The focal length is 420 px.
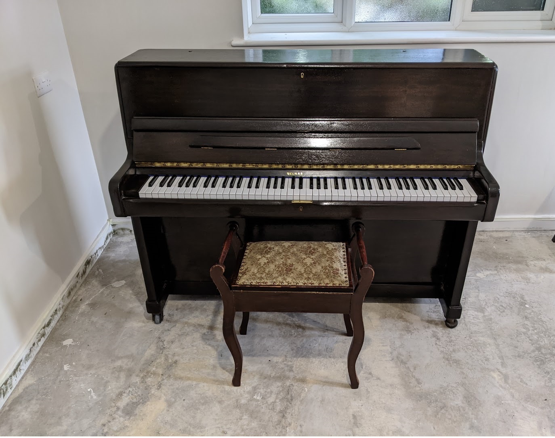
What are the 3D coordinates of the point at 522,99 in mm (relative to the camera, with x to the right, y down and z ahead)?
(1311, -643, 2264)

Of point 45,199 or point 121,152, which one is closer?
point 45,199

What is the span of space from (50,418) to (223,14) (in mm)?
1909

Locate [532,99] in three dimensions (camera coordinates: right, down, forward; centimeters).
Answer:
(137, -64, 227)

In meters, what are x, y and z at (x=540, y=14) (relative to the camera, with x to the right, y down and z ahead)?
(1.42, -1.11, 2.29)

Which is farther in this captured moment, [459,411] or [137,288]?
[137,288]

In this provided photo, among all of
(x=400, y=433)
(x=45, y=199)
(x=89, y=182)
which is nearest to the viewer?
(x=400, y=433)

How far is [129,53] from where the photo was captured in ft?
7.16

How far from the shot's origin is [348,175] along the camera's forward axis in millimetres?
1653

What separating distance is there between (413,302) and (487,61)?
113cm

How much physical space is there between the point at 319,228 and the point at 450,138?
643mm

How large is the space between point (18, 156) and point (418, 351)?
6.18ft

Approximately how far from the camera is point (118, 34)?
7.02ft

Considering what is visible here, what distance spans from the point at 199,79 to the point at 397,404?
4.78 ft

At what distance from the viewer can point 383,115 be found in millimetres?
1681

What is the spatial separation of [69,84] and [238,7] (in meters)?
0.96

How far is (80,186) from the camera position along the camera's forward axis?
230 cm

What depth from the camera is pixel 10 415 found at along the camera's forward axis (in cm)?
156

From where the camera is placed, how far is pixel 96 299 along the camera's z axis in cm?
214

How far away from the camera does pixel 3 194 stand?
169cm

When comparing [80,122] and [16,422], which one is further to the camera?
[80,122]

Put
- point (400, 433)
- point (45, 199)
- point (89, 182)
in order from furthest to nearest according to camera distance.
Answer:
point (89, 182) > point (45, 199) > point (400, 433)

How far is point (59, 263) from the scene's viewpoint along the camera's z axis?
2.08m
